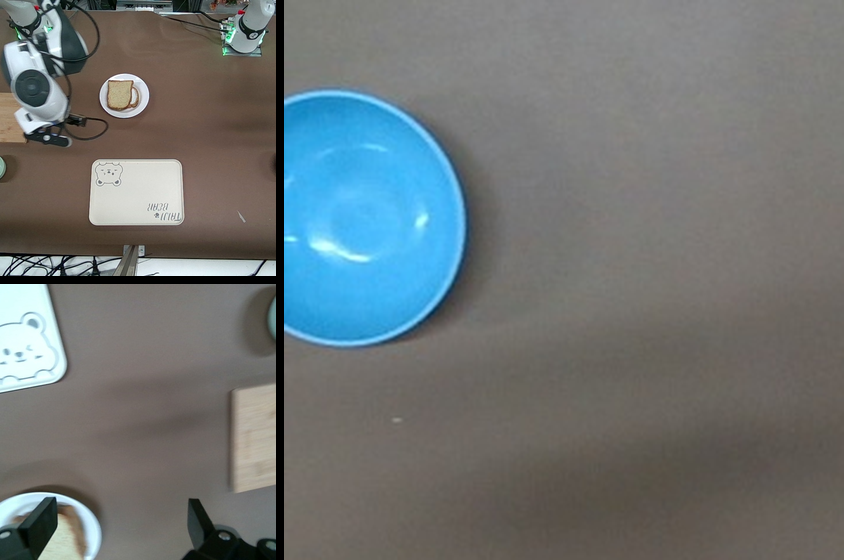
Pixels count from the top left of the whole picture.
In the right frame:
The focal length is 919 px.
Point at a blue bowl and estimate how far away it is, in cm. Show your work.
Pixel: (339, 218)
Endpoints: (339, 90), (339, 346)
Apparent span = 346 − 90 = 256 px
Physical span ≈ 13.6 cm
Distance = focal length × physical span ÷ apparent span = 919 × 13.6 ÷ 256 = 48.8 cm
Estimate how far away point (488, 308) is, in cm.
54.3
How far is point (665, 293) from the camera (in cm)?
53.9
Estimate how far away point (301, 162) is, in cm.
50.3
